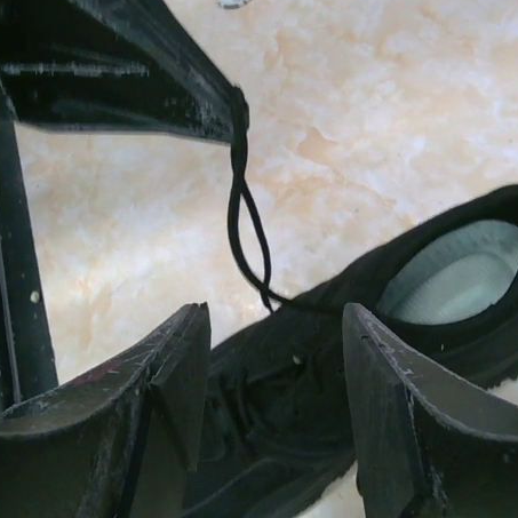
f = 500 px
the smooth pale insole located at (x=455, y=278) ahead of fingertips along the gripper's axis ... 0.079 m
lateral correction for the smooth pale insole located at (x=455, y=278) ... Right
